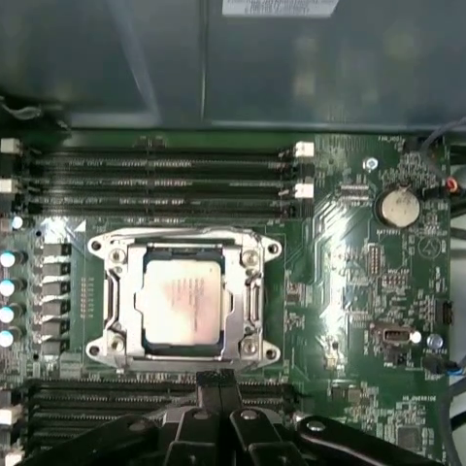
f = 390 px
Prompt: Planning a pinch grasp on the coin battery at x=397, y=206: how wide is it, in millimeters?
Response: 22 mm

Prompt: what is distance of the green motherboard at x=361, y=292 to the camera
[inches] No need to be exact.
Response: 8 in

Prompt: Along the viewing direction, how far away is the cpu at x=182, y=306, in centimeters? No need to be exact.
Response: 20 cm

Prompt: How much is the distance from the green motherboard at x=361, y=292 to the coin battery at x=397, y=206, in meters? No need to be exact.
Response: 0.05 m

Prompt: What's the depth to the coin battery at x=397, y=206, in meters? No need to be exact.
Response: 0.20 m

